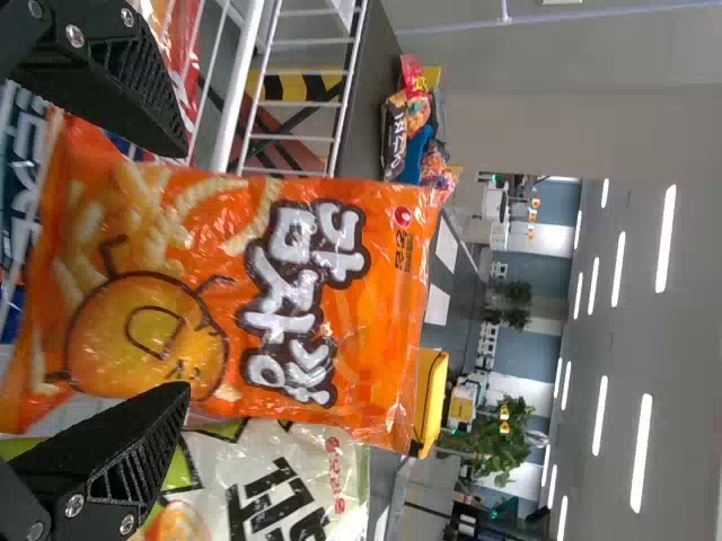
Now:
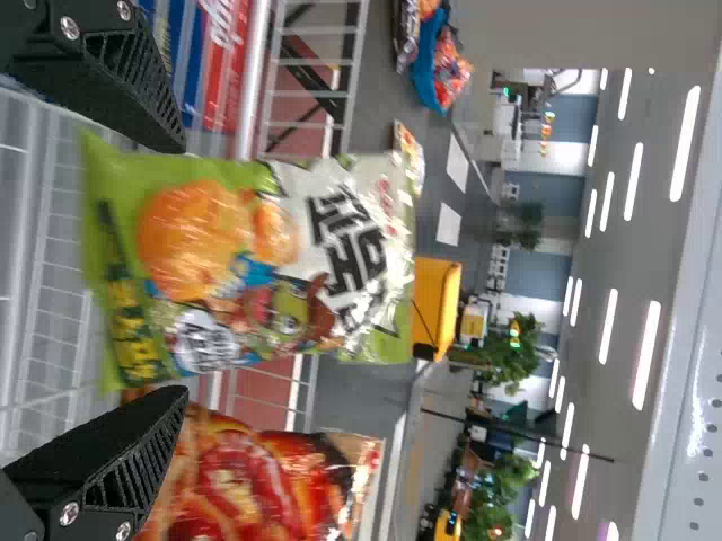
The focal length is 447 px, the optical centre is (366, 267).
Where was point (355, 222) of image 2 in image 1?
[290, 508]
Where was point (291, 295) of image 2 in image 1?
out of view
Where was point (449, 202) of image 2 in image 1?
[438, 283]
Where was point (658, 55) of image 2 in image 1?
[637, 170]
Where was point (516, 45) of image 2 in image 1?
[501, 153]
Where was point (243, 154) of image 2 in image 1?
hidden
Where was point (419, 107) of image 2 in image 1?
hidden
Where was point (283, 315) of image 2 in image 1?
out of view
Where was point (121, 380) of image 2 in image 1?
out of view
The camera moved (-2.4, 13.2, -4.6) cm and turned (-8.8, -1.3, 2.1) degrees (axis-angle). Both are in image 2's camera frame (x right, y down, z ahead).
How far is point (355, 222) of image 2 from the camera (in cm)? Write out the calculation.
Same point in image 1: (290, 508)
Lens distortion: small
With the camera's turn undone = (290, 508) rotated by (8.8, 1.3, -2.1) degrees = (312, 427)
Parallax in y = 427 - 222 = 205 px
Pixels from centre = 427 - 267 = 160 px
Depth = (focal length * move down - pixels from centre * move ahead) / parallax = (447 * 13.2 - 160 * (-4.6)) / 205 = (5900.4 - (-736)) / 205 = 6636.4 / 205 = 32.4 cm
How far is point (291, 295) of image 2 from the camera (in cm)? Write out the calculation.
Same point in image 1: out of view, so can't triangulate
Estimated depth: about 29.1 cm
